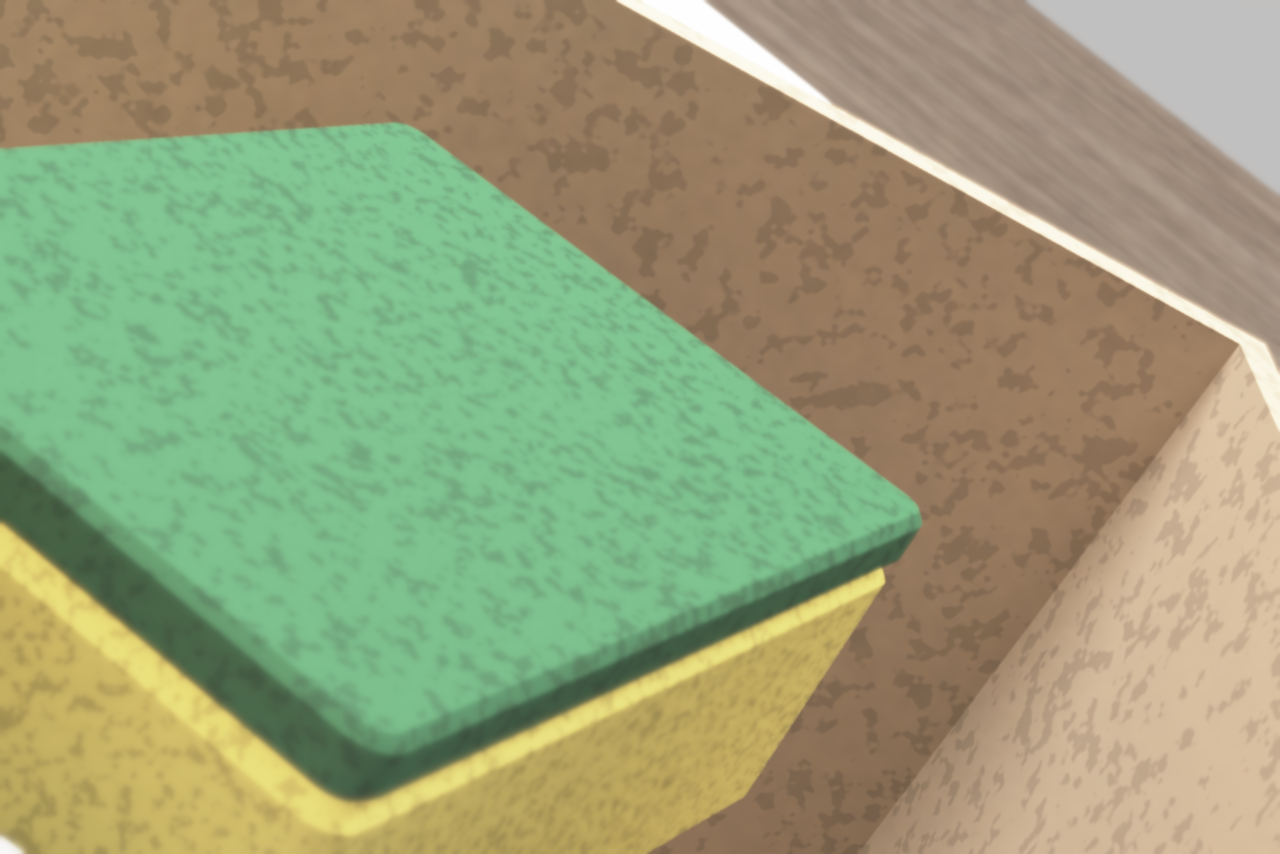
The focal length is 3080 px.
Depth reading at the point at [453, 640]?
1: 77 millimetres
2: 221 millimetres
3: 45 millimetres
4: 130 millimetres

2

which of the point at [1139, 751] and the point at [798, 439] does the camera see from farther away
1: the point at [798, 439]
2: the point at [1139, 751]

2

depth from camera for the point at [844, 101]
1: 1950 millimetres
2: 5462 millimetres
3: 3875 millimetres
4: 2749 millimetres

3

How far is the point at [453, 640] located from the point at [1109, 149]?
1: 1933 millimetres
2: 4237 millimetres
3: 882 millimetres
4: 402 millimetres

2

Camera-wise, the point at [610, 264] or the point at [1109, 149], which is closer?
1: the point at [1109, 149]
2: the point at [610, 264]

2

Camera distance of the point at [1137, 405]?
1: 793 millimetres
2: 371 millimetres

2

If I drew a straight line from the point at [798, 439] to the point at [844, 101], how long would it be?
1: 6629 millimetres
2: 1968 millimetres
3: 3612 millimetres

3

